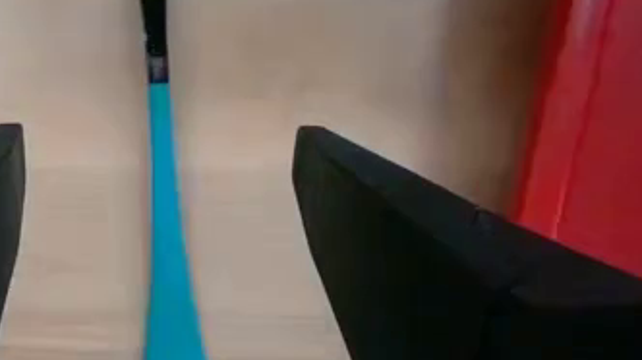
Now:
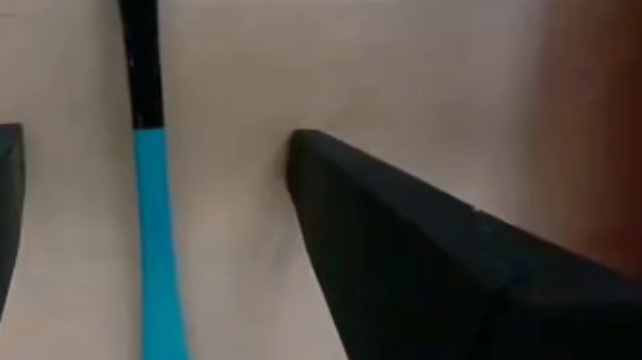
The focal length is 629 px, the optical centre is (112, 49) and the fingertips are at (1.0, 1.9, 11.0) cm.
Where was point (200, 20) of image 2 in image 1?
[197, 10]
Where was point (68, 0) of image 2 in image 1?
out of view
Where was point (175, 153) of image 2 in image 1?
[177, 103]
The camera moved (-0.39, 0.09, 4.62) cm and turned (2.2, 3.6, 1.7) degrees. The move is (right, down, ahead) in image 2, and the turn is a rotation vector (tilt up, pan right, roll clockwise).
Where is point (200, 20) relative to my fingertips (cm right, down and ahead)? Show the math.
Same point in image 1: (197, 10)
Lens distortion: small
With the camera's turn undone = (197, 10) rotated by (-2.2, -3.6, -1.7) degrees = (156, 32)
Shift in x = 156 - 200 = -44 px
Pixels from centre = 156 - 112 = 44 px
Depth = (focal length * move right - pixels from centre * move ahead) / shift = (629 * (-0.39) - 44 * 4.62) / (-44) = (-245.31 - 203.28) / (-44) = -448.59 / (-44) = 10.2 cm
Right of the camera = (x - centre x) * depth / focal length = (200 - 112) * 10.2 / 629 = 1.4 cm
Down from the camera = (y - centre y) * depth / focal length = (20 - 49) * 10.2 / 629 = -0.5 cm
Offset = (right, down, depth) - fingertips = (1.4, -0.5, 10.2) - (1.0, 1.9, 11.0) = (0.4, -2.4, -0.8) cm
Between the fingers? no
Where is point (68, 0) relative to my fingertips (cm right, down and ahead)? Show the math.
Same point in image 1: out of view, so can't triangulate
Depth: about 10.5 cm
Right of the camera = (x - centre x) * depth / focal length = (68 - 112) * 10.5 / 629 = -0.7 cm
Down from the camera = (y - centre y) * depth / focal length = (0 - 49) * 10.5 / 629 = -0.8 cm
Offset = (right, down, depth) - fingertips = (-0.7, -0.8, 10.5) - (1.0, 1.9, 11.0) = (-1.7, -2.7, -0.5) cm
Between the fingers? no
